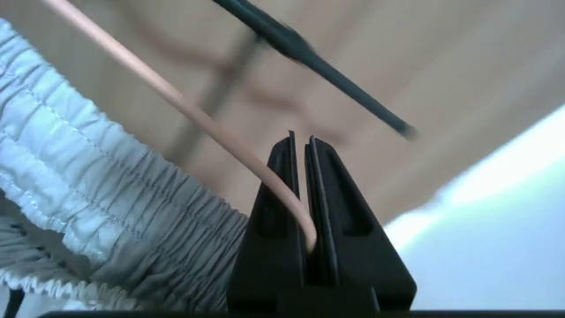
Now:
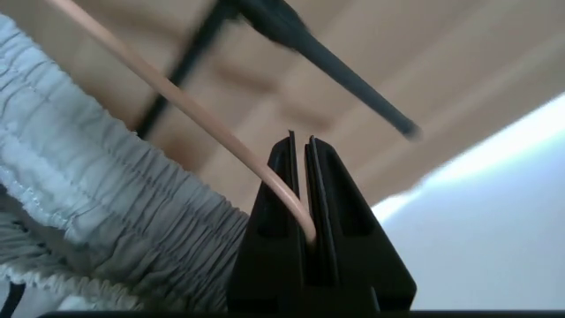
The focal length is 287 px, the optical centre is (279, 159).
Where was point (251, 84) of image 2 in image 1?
[276, 102]
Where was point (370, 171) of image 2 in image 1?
[389, 187]
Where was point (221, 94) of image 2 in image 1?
[251, 111]
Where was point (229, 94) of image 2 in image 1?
[258, 112]
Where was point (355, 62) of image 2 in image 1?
[365, 82]
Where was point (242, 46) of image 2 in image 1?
[269, 70]
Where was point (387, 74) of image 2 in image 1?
[395, 92]
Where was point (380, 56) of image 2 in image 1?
[387, 76]
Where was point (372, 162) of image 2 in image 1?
[390, 177]
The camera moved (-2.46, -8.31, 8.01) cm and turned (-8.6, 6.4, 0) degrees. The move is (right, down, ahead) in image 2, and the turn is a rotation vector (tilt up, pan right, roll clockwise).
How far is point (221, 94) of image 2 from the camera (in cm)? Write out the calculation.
Same point in image 1: (251, 111)
Lens distortion: small
Corrected for the turn = (251, 111) rotated by (8.6, -6.4, 0) degrees = (216, 64)
Disparity in y = 64 − 94 = -30 px
Pixels from centre = 64 − 159 = -95 px
Depth = (focal length × move down − pixels from centre × move ahead) ÷ disparity = (287 × (-8.31) − (-95) × 8.01) ÷ (-30) = (-2384.97 − (-760.95)) ÷ (-30) = -1624.02 ÷ (-30) = 54.1 cm
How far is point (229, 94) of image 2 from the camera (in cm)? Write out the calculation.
Same point in image 1: (258, 112)
Lens distortion: small
Corrected for the turn = (258, 112) rotated by (8.6, -6.4, 0) degrees = (224, 65)
Disparity in y = 65 − 94 = -29 px
Pixels from centre = 65 − 159 = -94 px
Depth = (focal length × move down − pixels from centre × move ahead) ÷ disparity = (287 × (-8.31) − (-94) × 8.01) ÷ (-29) = (-2384.97 − (-752.94)) ÷ (-29) = -1632.03 ÷ (-29) = 56.3 cm
